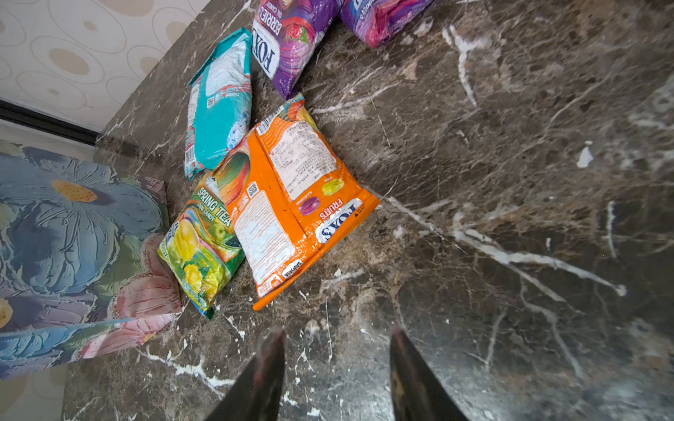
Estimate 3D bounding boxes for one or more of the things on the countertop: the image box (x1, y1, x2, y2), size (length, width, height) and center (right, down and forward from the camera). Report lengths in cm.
1. orange candy bag: [213, 94, 379, 310]; [13.5, 12.8, 4.0]; [-4.8, -1.3, 21.9] cm

